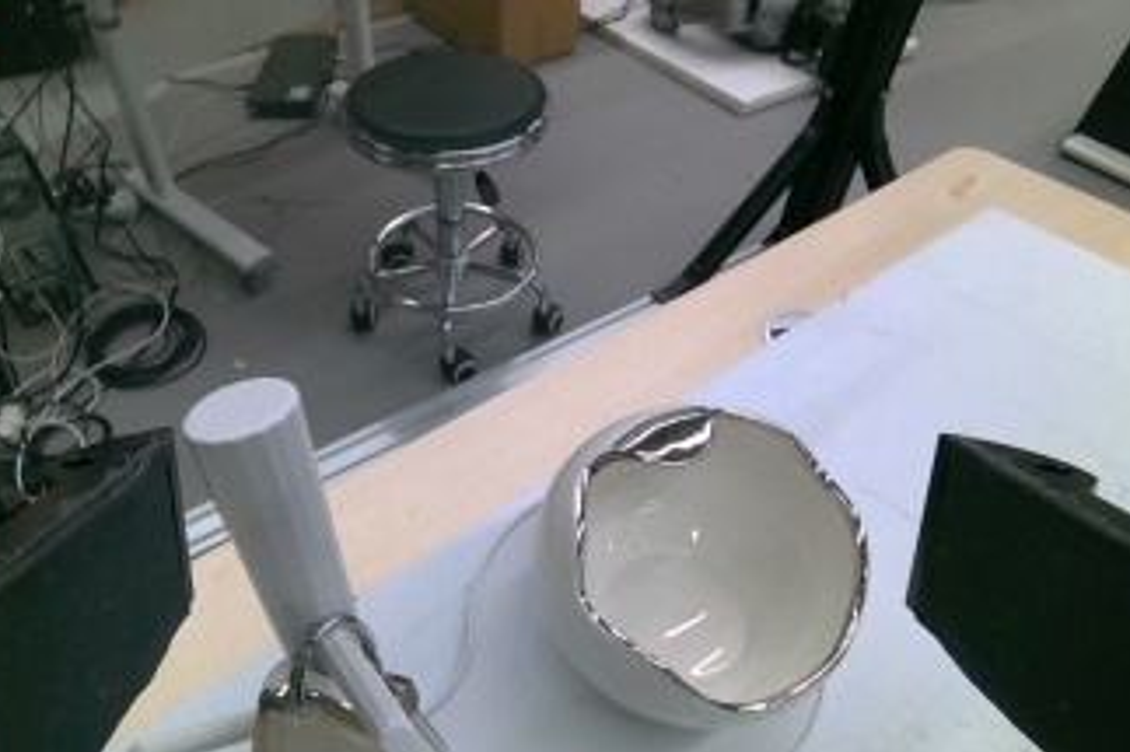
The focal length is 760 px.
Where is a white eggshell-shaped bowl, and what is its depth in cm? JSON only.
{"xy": [701, 533], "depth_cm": 36.3}
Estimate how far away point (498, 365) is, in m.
1.420
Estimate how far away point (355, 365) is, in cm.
142.1
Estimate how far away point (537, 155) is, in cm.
190.9
